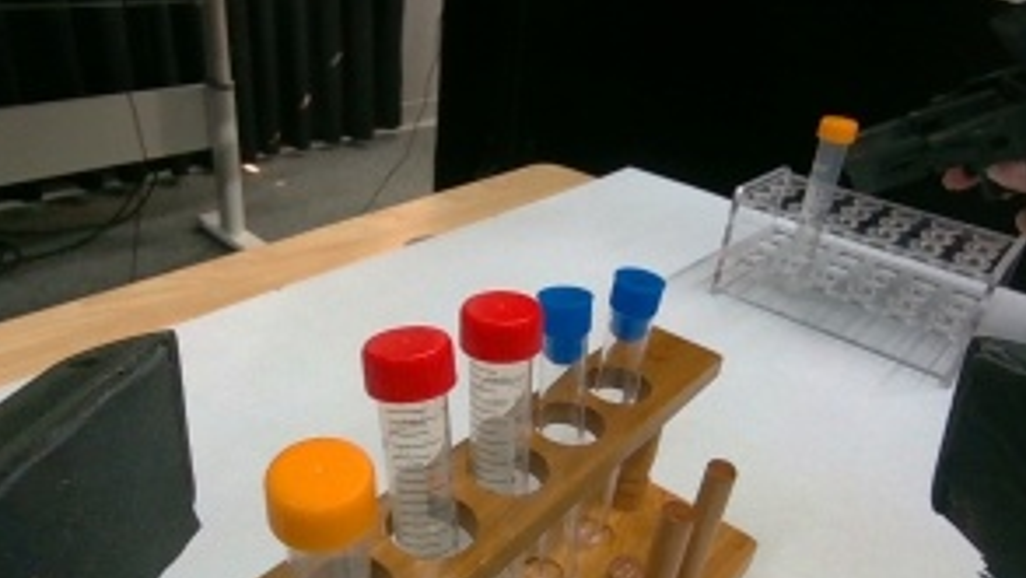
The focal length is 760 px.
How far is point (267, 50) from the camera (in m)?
2.270
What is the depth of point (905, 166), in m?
0.436
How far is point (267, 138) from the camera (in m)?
2.426
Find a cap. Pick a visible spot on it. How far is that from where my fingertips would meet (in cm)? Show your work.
Where the fingertips would meet: pixel (560, 378), depth ≈ 11.2 cm
Cap: pixel (323, 474), depth ≈ 15.9 cm
Forward = object depth − fingertip depth = 15.9 − 11.2 = 4.7 cm
Right of the fingertips ≈ -4.5 cm
Down from the fingertips ≈ 2.3 cm
Straight-line distance = √(forward² + right² + down²) = √(4.7² + (-4.5)² + 2.3²) = 6.9 cm
